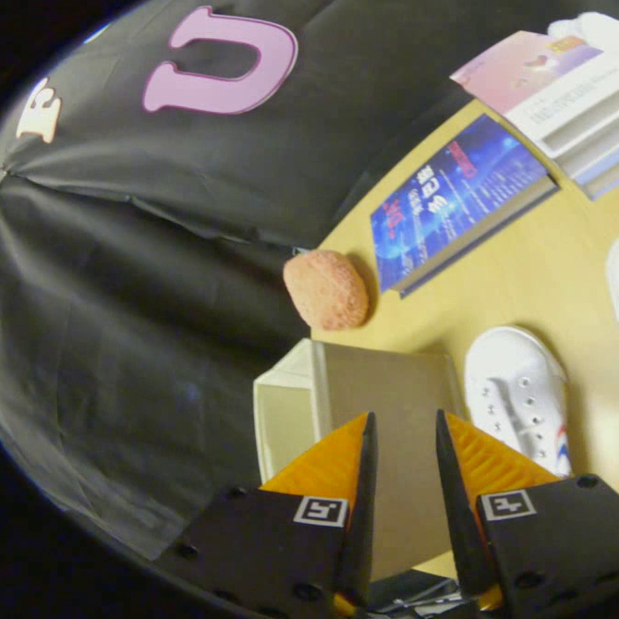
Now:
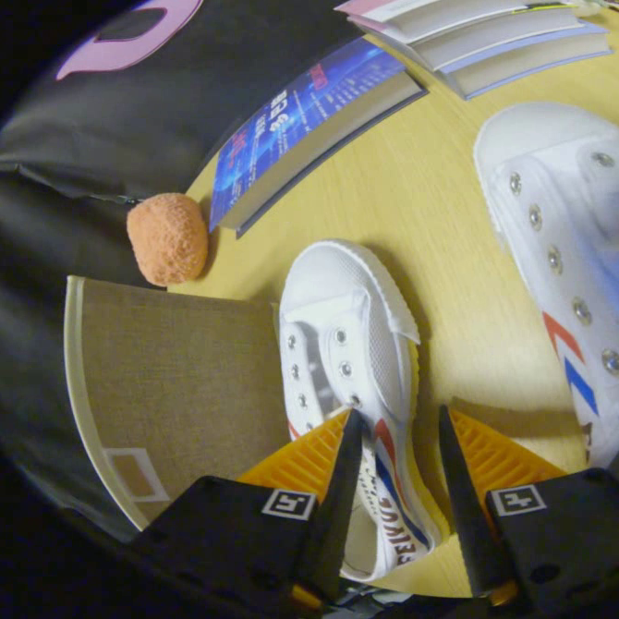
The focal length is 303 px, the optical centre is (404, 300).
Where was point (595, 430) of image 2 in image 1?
out of view
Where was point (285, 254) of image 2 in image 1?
[454, 320]
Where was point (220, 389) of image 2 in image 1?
[415, 420]
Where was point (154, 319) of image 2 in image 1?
[372, 370]
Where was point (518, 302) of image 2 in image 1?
out of view
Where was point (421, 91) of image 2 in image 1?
[555, 186]
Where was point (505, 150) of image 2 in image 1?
out of view
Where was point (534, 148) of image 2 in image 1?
out of view
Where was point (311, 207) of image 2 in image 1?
[476, 282]
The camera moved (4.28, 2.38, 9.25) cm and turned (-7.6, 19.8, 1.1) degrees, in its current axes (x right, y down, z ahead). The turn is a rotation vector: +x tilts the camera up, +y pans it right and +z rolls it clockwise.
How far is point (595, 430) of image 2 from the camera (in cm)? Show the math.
In image 1: out of view, so can't triangulate
Estimated depth ≈ 7.6 cm
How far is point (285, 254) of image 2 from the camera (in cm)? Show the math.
In image 1: (454, 320)
Lens distortion: too large to triangulate
Estimated depth ≈ 25.0 cm
